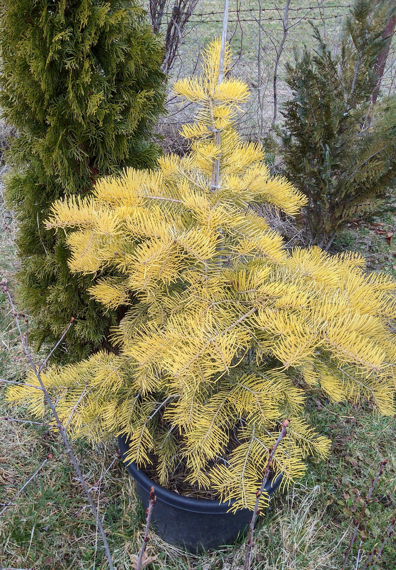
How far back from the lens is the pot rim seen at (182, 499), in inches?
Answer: The estimated depth of the pot rim seen at (182, 499) from the camera is 37.7 inches.
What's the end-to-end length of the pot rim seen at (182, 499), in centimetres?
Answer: The estimate for the length of the pot rim seen at (182, 499) is 32.0 centimetres.
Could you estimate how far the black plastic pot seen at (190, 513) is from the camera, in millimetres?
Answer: The black plastic pot seen at (190, 513) appears at a camera distance of 992 millimetres.
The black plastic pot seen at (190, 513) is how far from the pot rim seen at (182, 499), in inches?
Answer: The black plastic pot seen at (190, 513) lies at a distance from the pot rim seen at (182, 499) of about 2.4 inches.
